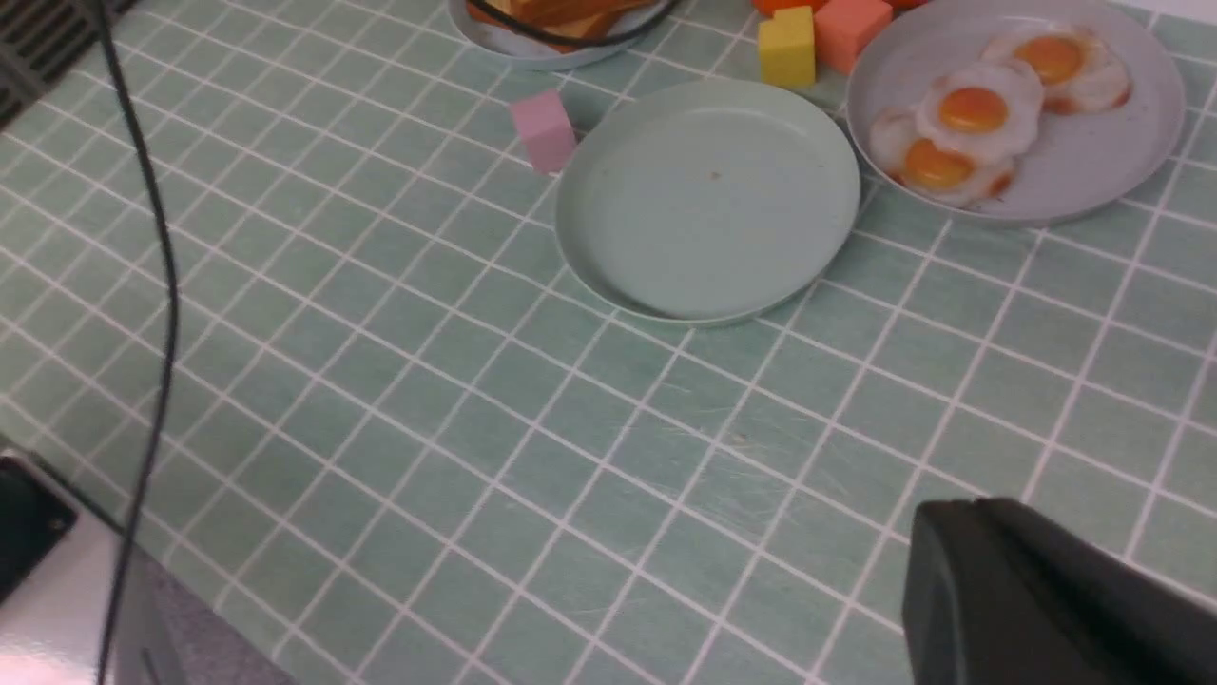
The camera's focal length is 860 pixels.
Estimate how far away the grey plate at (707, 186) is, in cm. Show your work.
Real size ≈ 19.1 cm
Edges: (556, 202), (857, 202)
Size in pixels = 857 - 556 = 301 px
Depth = focal length * real size / size in pixels = 860 * 19.1 / 301 = 54.6 cm
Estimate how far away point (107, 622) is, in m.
0.500
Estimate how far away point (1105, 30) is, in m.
0.544
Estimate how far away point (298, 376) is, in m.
0.563
